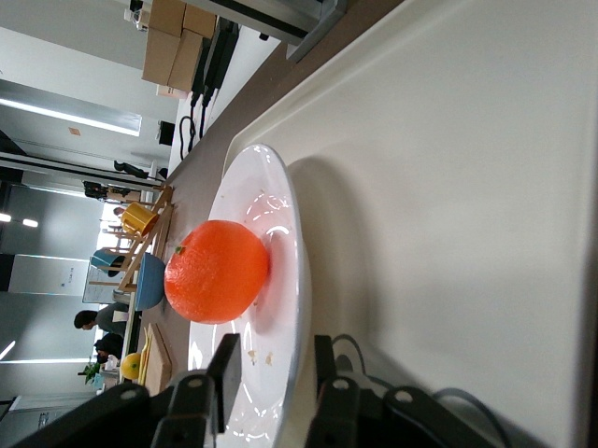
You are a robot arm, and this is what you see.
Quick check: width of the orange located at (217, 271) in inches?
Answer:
2.4
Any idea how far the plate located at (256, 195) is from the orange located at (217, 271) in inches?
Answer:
2.7
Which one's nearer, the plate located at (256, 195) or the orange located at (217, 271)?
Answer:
orange
